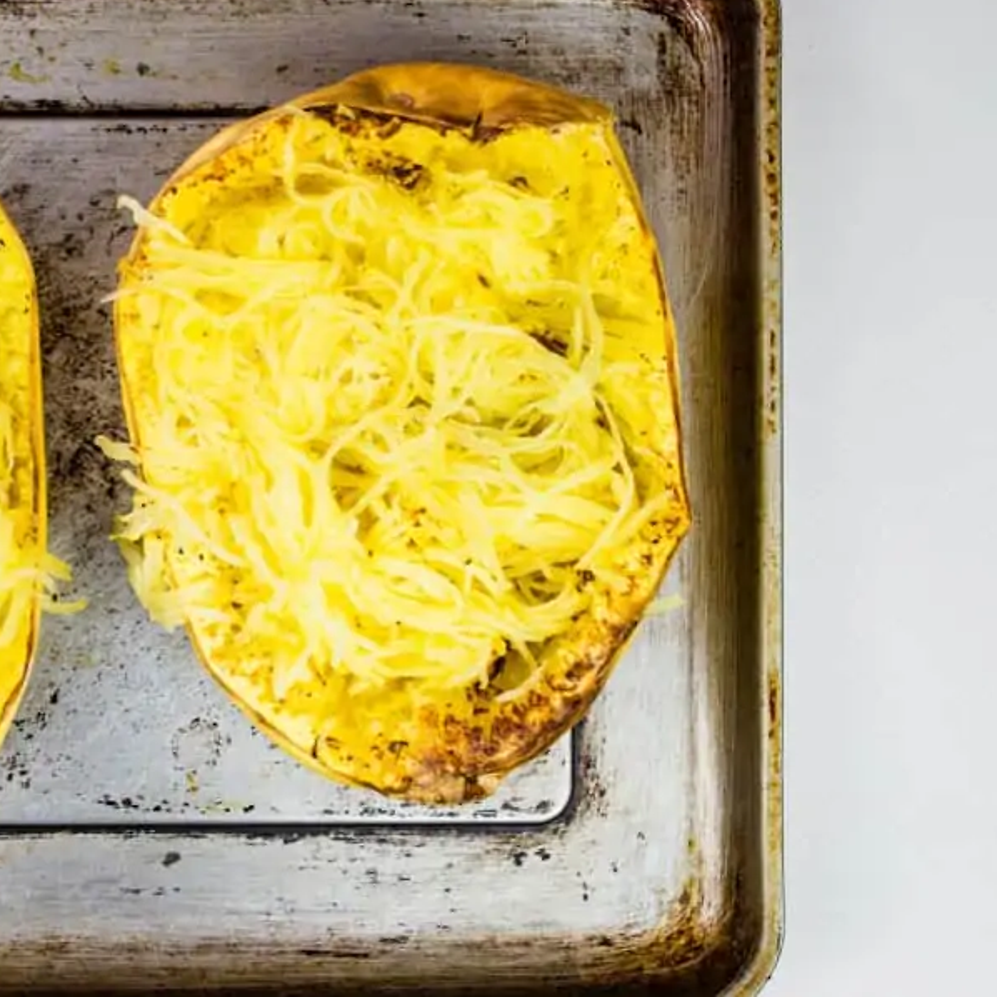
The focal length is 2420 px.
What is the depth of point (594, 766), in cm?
71.4
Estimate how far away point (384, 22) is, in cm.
71.2
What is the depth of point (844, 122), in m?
0.738
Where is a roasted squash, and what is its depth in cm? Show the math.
Location: (400, 422)
Opposite edges: (395, 69), (407, 796)
Size in pixels = √((407 − 395)² + (796 − 69)²) = 727 px
Real size ≈ 19.0 cm
Distance = focal length × real size / size in pixels = 2420 × 19.0 / 727 = 63.2 cm
